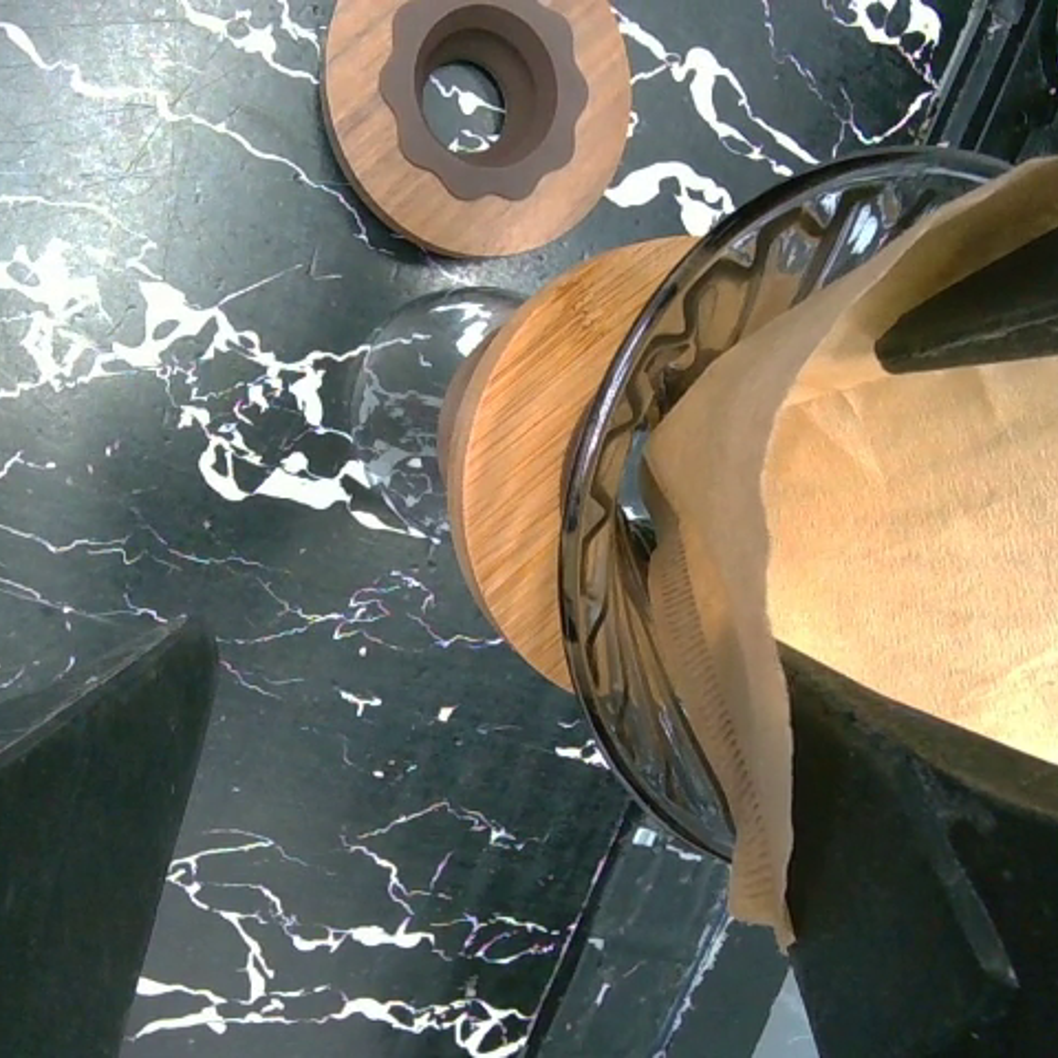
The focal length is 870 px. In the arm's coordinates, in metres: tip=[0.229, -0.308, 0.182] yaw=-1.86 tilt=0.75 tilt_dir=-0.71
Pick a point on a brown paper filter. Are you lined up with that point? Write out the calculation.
Brown paper filter: at (968, 534)
Where the gripper would land if lowered vertically: (308, 500)
Error right in the picture ≈ 0.088 m
Error up in the picture ≈ 0.017 m, ignoring height (the point only appears below the landing spot because of the viewpoint)
Picture right, in the arm's axes = (cos(yaw), sin(yaw)) = (cos(-1.86), sin(-1.86)) = (-0.285, -0.958)
Picture up, in the arm's axes = (-sin(yaw), cos(yaw)) = (0.958, -0.285)
Move = error right × picture right + error up × picture up = 0.088 × (-0.285, -0.958) + 0.017 × (0.958, -0.285) = (-0.009, -0.089) m
Target = tip + move = (0.229, -0.308) + (-0.009, -0.089) = (0.220, -0.397) m
Distance to move = √((-0.009)² + (-0.089)²) = 0.089 m
Lined up (within 0.02 m)? 0.089 ≥ 0.02, so no
